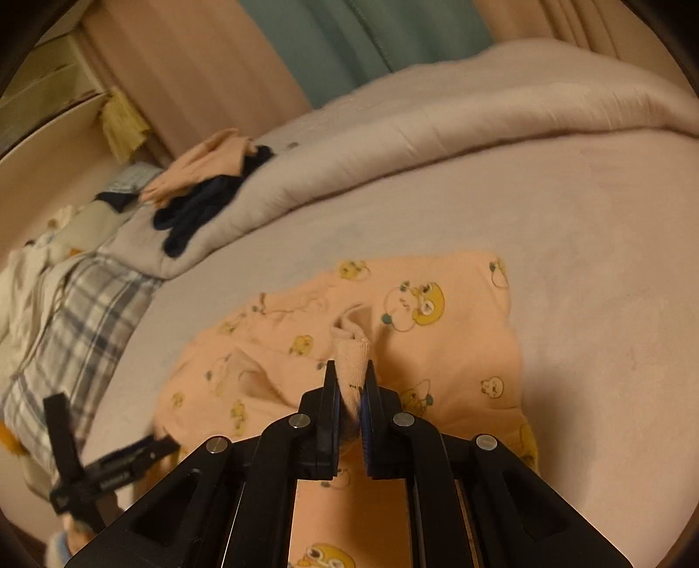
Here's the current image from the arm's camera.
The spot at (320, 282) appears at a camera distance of 232 millimetres.
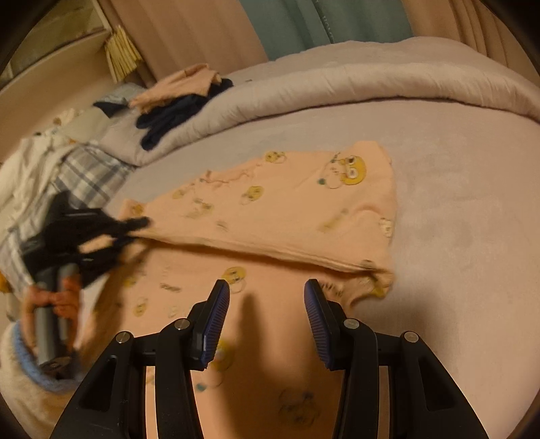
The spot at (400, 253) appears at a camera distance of 112 millimetres.
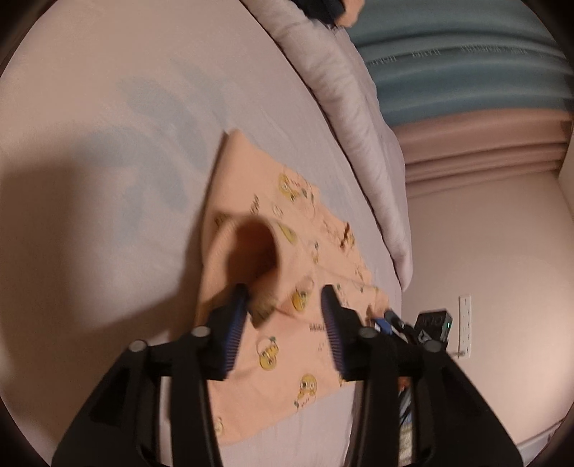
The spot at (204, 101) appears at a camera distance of 133 millimetres.
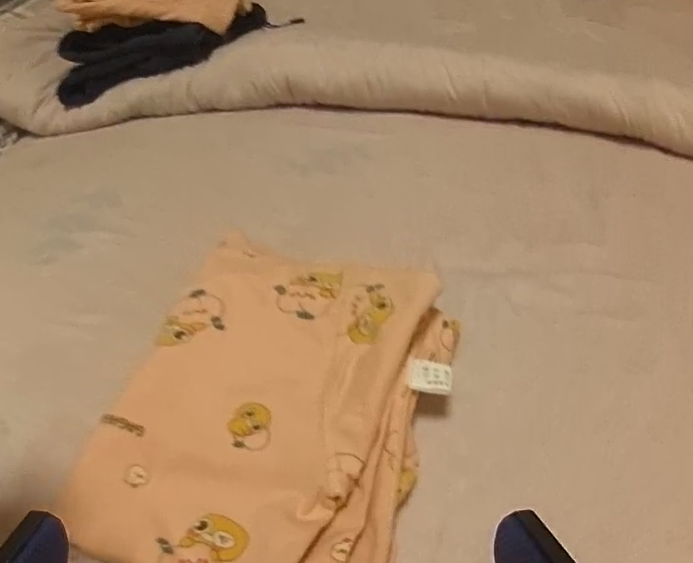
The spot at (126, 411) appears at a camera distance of 262 millimetres.
